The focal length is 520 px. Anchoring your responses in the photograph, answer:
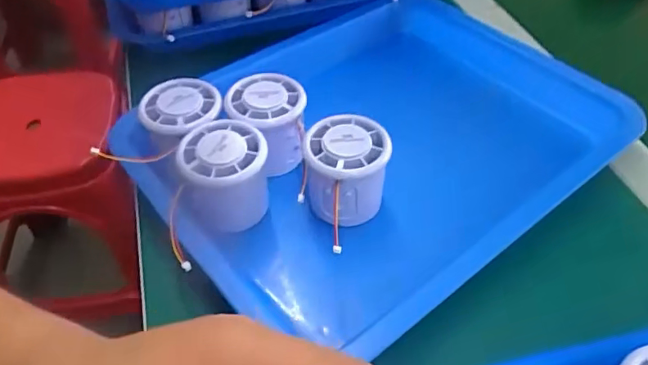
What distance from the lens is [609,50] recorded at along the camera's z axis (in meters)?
1.187

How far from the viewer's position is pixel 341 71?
1.634 feet

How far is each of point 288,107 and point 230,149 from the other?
0.056 m

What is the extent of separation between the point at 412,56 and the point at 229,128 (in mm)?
219

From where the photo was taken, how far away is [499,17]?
56.1 centimetres

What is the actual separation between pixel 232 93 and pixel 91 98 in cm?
67.3

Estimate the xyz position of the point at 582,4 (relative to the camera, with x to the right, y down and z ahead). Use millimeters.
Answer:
(532, -366, 1077)

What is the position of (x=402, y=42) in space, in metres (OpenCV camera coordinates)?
(0.073, -0.132, 0.493)

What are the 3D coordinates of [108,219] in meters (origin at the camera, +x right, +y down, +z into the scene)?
(-0.354, 0.061, 0.860)

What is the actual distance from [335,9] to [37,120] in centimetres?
67.1

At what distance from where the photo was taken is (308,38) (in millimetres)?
469

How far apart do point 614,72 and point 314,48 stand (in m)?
1.036

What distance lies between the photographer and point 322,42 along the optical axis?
474 mm

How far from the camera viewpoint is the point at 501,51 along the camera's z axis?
0.435 m

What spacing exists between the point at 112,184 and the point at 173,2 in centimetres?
47.1

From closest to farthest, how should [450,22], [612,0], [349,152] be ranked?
[349,152], [450,22], [612,0]

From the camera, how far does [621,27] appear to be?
113.5 centimetres

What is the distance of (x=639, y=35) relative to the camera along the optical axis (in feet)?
3.746

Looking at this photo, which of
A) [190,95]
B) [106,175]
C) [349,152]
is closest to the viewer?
[349,152]

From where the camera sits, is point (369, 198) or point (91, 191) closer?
point (369, 198)

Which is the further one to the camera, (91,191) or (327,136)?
(91,191)

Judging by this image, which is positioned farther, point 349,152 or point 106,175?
point 106,175

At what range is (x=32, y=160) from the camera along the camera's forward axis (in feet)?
3.122
